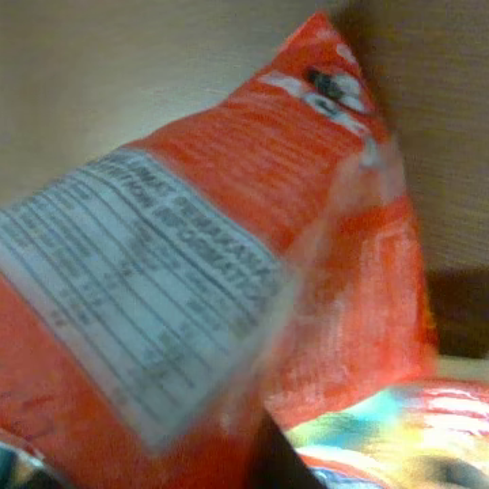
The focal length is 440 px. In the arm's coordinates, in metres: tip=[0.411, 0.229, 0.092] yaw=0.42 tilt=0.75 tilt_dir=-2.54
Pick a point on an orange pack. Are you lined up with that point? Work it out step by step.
Orange pack: pixel (71, 321)
Where the gripper would land, going straight down: (372, 232)
Gap right in the image ≈ -0.009 m
Gap up in the image ≈ 0.029 m (measured in the arm's xy plane; from this camera angle, the point appears below the landing spot)
Image right, in the arm's axes = (cos(yaw), sin(yaw)) = (cos(0.42), sin(0.42)) = (0.913, 0.408)
Image up, in the arm's axes = (-sin(yaw), cos(yaw)) = (-0.408, 0.913)
Move = gap right · image right + gap up · image up = -0.009 · (0.913, 0.408) + 0.029 · (-0.408, 0.913) = (-0.020, 0.023) m
Target = tip + move = (0.411, 0.229) + (-0.020, 0.023) = (0.391, 0.252) m
Distance to move = √((-0.020)² + 0.023²) = 0.030 m
Lined up (within 0.02 m)? 0.030 ≥ 0.02, so no
